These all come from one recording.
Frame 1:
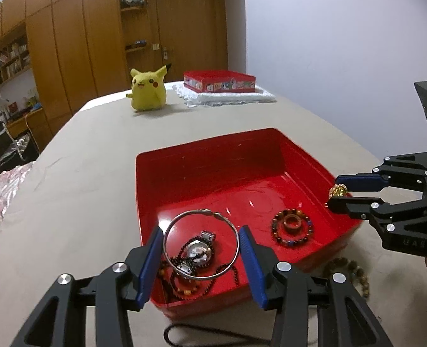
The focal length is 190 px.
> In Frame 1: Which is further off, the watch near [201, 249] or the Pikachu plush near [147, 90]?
Pikachu plush
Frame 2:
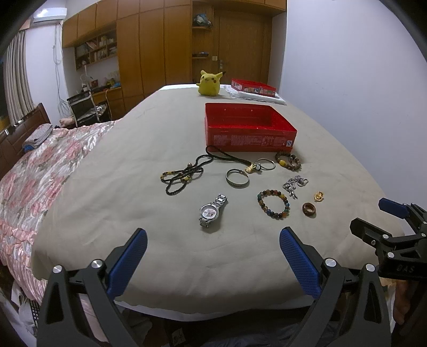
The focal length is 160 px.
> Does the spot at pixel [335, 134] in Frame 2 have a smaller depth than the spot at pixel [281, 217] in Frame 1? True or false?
False
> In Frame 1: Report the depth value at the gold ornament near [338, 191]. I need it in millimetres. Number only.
164
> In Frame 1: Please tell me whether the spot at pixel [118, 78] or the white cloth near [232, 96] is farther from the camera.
spot at pixel [118, 78]
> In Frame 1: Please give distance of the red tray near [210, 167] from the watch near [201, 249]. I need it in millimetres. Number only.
157
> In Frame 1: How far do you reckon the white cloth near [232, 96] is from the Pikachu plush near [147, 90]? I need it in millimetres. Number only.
298
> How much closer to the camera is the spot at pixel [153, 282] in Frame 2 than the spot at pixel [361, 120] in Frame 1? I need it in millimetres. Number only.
668
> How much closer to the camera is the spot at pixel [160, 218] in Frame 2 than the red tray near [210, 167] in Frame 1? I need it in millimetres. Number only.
73
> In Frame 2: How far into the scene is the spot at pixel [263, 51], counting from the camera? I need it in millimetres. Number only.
2122
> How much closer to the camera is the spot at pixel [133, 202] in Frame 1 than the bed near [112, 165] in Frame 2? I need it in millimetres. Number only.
81
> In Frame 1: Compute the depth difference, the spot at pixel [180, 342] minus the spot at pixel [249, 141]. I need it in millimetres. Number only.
-202
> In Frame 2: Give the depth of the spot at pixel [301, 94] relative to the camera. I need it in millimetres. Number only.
1540
